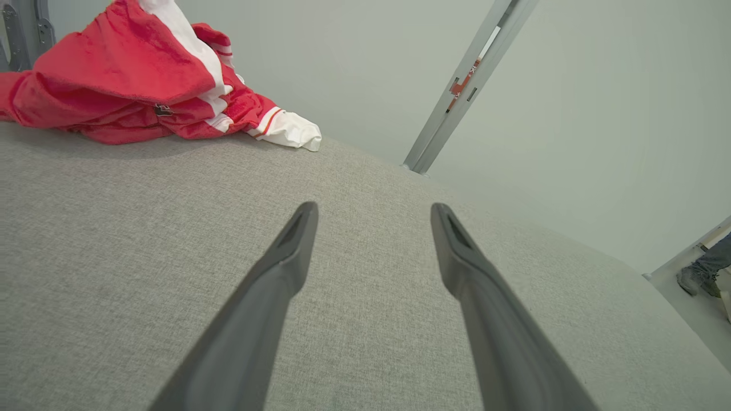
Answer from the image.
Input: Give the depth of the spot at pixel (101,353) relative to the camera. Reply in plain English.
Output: I'd say 145 millimeters.
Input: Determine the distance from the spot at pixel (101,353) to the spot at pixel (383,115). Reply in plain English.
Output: About 677 millimeters apart.
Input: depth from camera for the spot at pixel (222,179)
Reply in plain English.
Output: About 274 millimeters from the camera.
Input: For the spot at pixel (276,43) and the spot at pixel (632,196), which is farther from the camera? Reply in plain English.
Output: It's the spot at pixel (632,196).
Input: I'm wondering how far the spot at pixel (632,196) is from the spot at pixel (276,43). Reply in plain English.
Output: Approximately 1087 millimeters.
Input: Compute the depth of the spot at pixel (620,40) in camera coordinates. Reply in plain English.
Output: 601 millimeters or so.
